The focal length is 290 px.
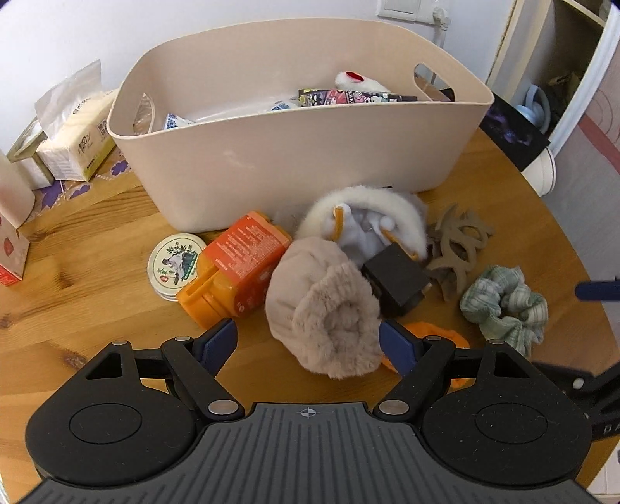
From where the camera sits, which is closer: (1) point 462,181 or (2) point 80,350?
(2) point 80,350

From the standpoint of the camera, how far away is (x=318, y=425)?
0.052 metres

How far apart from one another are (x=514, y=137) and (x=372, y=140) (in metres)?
0.511

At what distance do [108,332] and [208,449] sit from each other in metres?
0.210

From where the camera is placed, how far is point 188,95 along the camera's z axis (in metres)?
0.279

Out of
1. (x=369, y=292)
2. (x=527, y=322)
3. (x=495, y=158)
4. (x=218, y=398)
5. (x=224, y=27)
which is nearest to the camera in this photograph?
(x=218, y=398)

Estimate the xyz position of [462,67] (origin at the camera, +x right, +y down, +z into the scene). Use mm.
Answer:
(146, -180, 203)

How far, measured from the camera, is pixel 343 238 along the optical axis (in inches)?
7.69

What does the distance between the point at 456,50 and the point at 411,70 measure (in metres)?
0.388

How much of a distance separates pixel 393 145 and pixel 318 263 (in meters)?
0.100

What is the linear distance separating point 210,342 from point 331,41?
0.338 meters

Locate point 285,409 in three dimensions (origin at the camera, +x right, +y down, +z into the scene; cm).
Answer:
(-0.5, 3.4, 5.7)

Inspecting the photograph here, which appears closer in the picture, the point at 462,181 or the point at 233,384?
the point at 233,384

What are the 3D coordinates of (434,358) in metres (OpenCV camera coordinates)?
(0.042, 0.034, 0.086)

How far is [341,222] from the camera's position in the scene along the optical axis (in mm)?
188

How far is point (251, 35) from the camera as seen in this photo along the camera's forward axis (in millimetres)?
245

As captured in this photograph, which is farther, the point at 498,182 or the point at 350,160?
the point at 498,182

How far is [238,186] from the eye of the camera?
0.184m

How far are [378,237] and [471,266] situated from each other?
8.1cm

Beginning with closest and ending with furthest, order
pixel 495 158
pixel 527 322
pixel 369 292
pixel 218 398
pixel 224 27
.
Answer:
pixel 218 398
pixel 369 292
pixel 527 322
pixel 224 27
pixel 495 158

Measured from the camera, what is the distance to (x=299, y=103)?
0.299 m

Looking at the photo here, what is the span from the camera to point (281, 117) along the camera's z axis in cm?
14.0

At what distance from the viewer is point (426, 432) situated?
0.050 m
